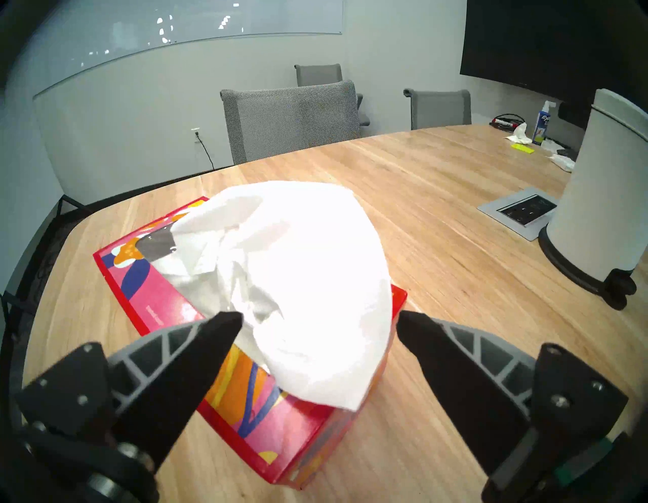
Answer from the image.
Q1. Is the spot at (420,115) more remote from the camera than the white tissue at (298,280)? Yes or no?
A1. Yes

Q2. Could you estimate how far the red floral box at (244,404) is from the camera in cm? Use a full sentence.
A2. The depth of the red floral box at (244,404) is 10 cm.

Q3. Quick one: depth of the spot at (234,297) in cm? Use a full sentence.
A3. The distance from the camera to the spot at (234,297) is 13 cm.

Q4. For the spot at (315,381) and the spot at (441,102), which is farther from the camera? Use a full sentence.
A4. From the camera's viewpoint, the farther of the spot at (315,381) and the spot at (441,102) is the spot at (441,102).

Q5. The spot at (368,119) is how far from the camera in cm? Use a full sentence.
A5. The spot at (368,119) appears at a camera distance of 210 cm.

